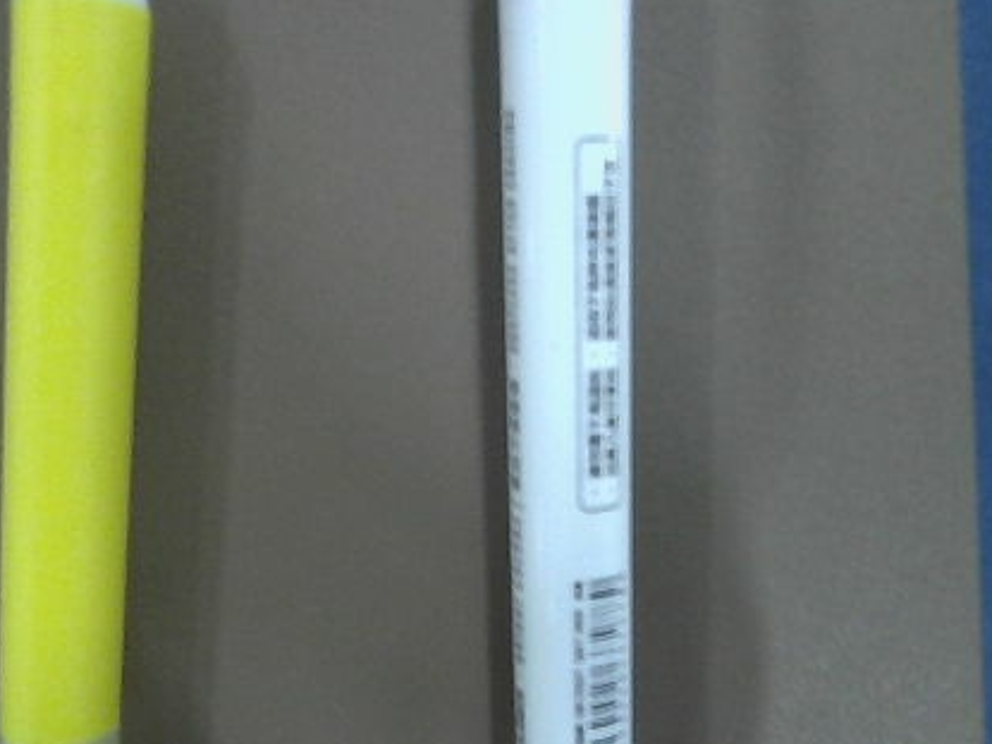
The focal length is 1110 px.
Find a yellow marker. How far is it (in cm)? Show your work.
Location: (77, 10)
Endpoints: (3, 465), (127, 468)
Size in pixels = √((127 - 3)² + (468 - 465)²) = 124 px
Actual size ≈ 1.4 cm
Distance from the camera = focal length × actual size / size in pixels = 1110 × 1.4 / 124 = 12.5 cm
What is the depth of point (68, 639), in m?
0.138
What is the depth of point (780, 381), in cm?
14.7
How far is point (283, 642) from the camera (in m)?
0.152
